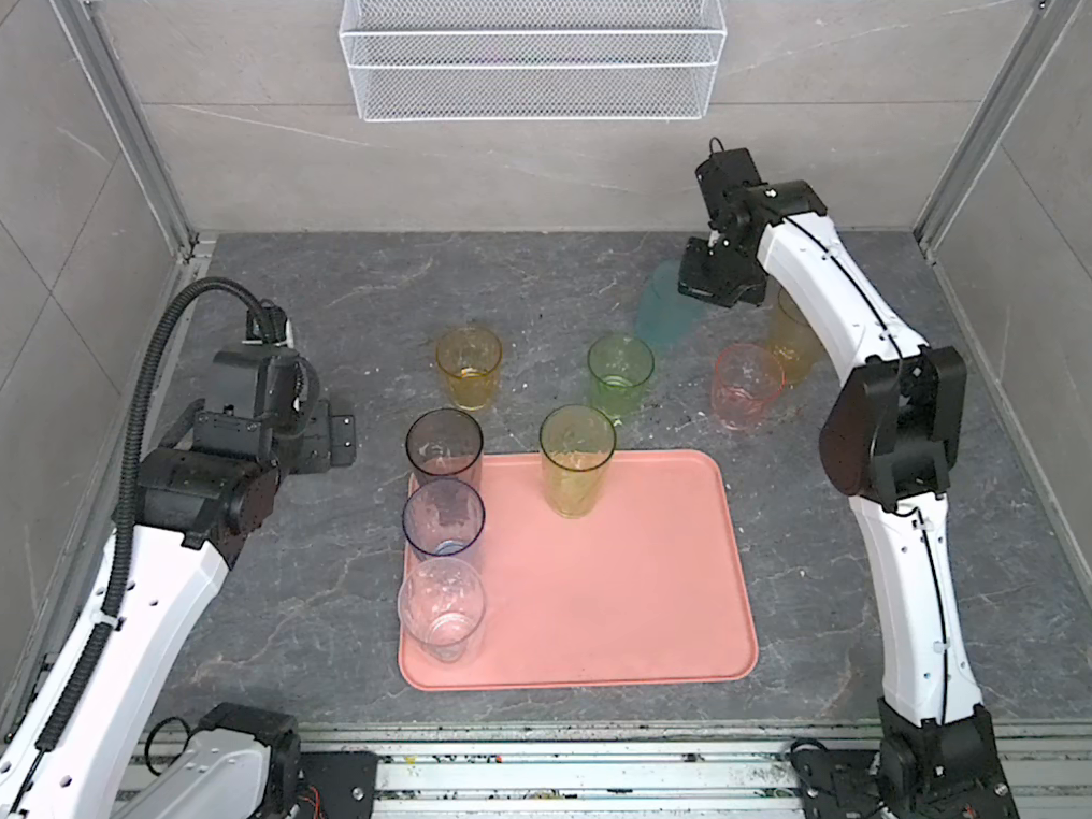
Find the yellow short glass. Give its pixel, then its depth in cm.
(472, 379), 97.2 cm
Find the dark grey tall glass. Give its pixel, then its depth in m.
(436, 437), 0.843 m
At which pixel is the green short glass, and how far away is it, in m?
(617, 375), 1.047 m
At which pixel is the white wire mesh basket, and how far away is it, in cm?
(565, 59), 96.5 cm
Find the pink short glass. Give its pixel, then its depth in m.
(742, 387), 1.041 m
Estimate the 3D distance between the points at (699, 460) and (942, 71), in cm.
62.4
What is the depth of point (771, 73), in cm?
105.8
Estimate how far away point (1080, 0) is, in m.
0.95
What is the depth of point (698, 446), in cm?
99.8
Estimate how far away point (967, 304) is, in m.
1.21
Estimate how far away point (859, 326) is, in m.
0.66
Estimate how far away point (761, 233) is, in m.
0.75
